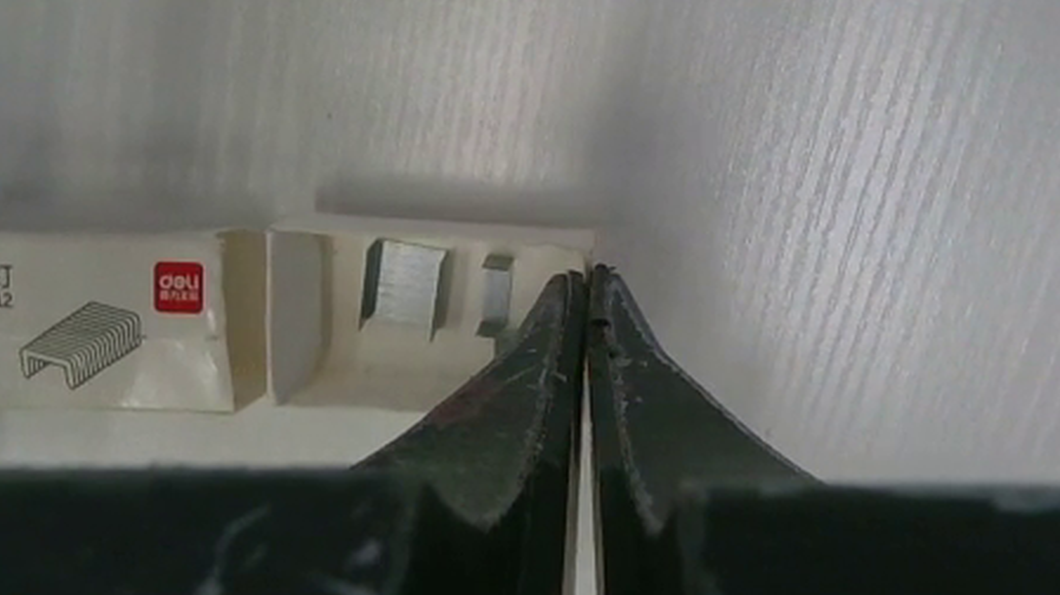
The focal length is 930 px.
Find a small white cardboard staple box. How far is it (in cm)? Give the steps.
Location: (135, 322)
Endpoints: (95, 234), (95, 407)
Size in the image = 407 - 234 = 173 px
Real size ≈ 2.9 cm
Distance from the camera = focal length * real size / size in the image = 930 * 2.9 / 173 = 15.6 cm
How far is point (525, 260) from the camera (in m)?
0.154
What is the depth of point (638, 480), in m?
0.070
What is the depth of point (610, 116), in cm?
15.7
